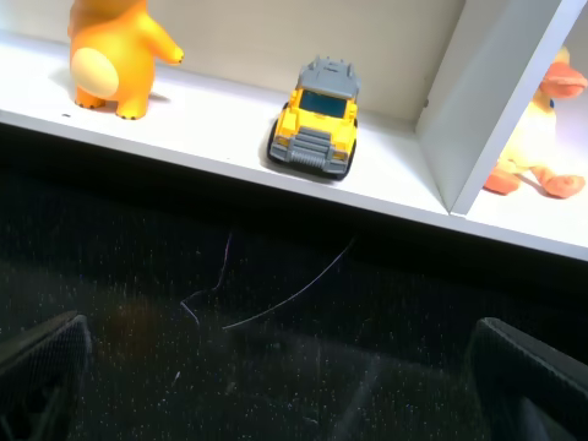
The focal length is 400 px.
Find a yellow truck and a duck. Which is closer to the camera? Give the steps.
Yellow truck: pixel (319, 116), depth ≈ 27.7 cm
Duck: pixel (539, 135), depth ≈ 33.3 cm
Compare the depths: 27.7 < 33.3
Answer: yellow truck
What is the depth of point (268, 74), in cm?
44.6
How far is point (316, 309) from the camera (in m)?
0.320
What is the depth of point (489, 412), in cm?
9.2
